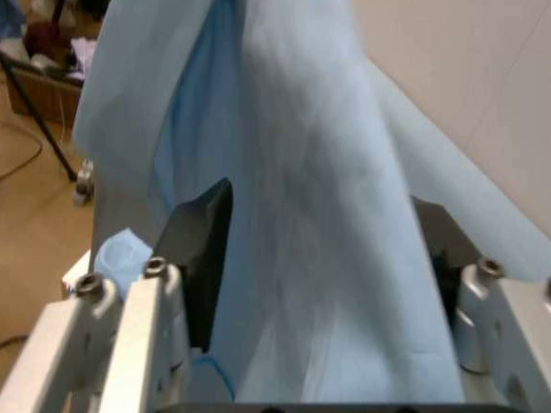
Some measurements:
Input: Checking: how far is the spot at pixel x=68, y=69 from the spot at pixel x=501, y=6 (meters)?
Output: 1.614
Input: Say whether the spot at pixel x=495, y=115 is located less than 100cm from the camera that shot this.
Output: Yes.
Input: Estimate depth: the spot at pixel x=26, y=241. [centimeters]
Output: 107.7
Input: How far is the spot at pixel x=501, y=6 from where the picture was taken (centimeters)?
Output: 56.0
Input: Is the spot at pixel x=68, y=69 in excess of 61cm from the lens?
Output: Yes.
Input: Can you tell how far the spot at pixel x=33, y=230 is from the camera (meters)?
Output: 1.101
